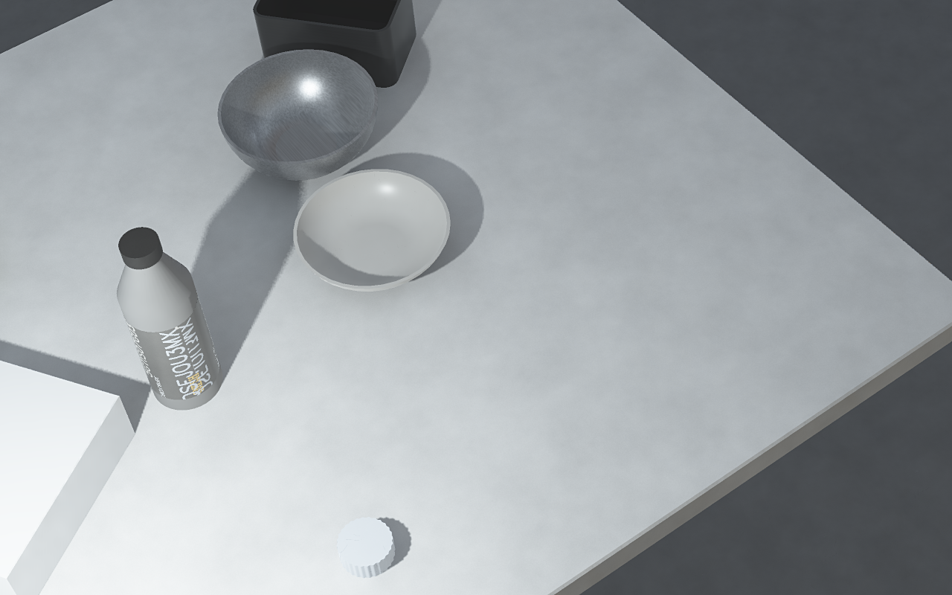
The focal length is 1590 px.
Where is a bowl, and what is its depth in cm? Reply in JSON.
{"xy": [299, 113], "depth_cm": 147.8}
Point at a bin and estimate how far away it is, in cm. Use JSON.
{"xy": [348, 42], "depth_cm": 146.6}
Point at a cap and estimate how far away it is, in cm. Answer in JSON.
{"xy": [366, 547], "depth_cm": 117.8}
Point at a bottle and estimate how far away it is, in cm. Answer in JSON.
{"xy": [166, 323], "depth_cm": 119.9}
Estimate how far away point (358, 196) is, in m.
1.398
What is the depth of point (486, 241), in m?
1.377
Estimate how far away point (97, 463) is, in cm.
122.6
